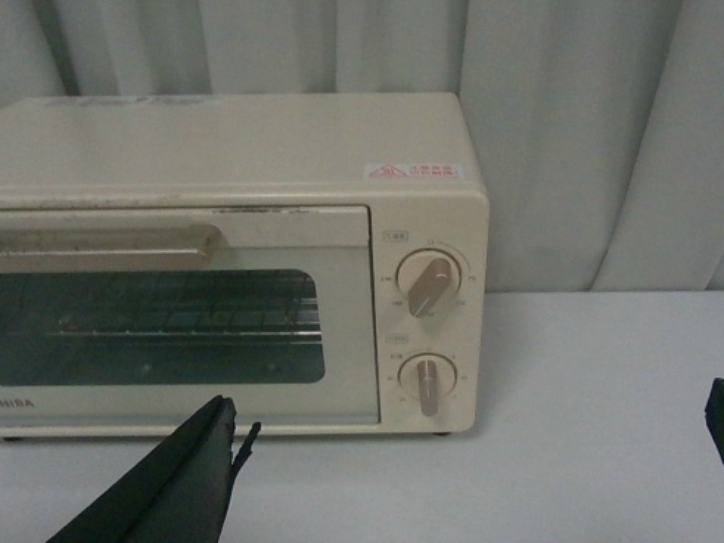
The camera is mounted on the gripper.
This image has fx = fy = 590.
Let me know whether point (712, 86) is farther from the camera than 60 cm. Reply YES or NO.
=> NO
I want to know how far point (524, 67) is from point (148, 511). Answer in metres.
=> Roughly 0.446 m
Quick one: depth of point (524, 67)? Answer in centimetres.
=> Roughly 44.8 cm
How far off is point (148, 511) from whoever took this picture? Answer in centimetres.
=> Roughly 7.4 cm
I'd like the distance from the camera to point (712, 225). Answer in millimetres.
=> Roughly 508 mm
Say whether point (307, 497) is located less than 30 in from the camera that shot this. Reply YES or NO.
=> YES
